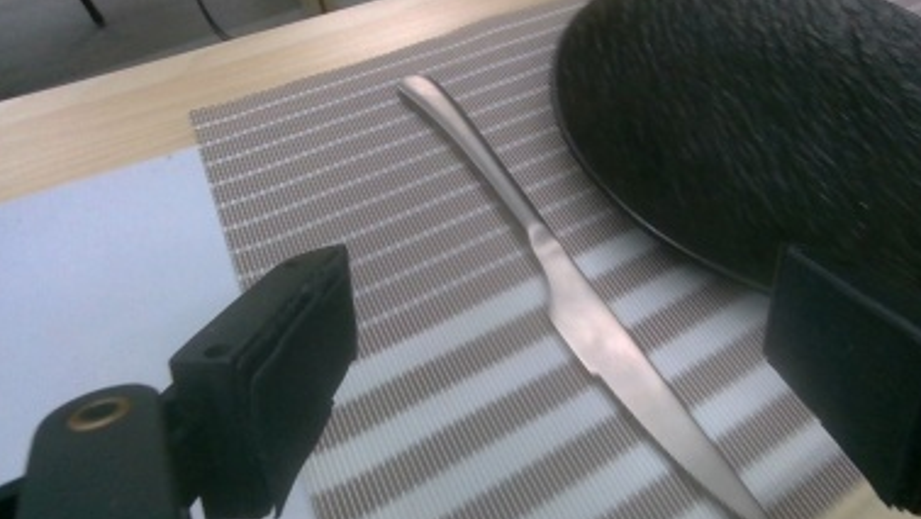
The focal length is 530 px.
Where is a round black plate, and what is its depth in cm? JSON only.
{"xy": [797, 118], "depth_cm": 23.9}
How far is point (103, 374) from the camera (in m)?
0.172
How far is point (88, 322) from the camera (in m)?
0.182
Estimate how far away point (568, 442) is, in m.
0.166
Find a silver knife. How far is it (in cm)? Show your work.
Position in the image: (578, 305)
Endpoints: (556, 328), (597, 297)
Size in the image = sqrt((597 - 556)**2 + (328 - 297)**2) = 51 px
Physical size ~ 1.9 cm
Distance = focal length * physical size / size in the image = 530 * 1.9 / 51 = 19.7 cm
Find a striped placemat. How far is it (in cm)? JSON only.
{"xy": [395, 203], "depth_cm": 21.5}
